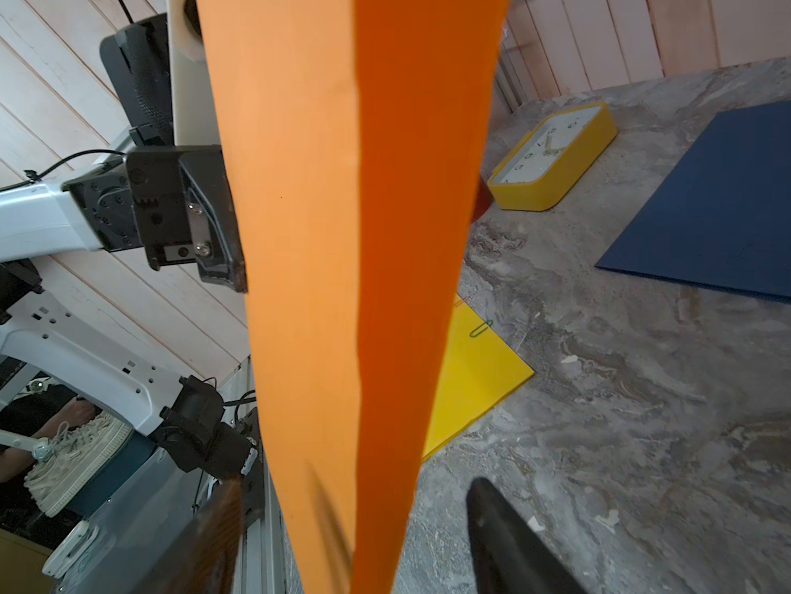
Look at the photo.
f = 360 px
- Tapping the dark blue document at (x=766, y=201) on its left side as the camera sees it: will that move the dark blue document at (x=766, y=201) away from the green paperclip at (x=481, y=330)?
- yes
- If the camera pans steadily, which direction, left or right, makes the dark blue document at (x=766, y=201) drop out of view soonest?
- left
- If the green paperclip at (x=481, y=330) switched sides relative to the gripper, would it end up on the camera's left?
- yes
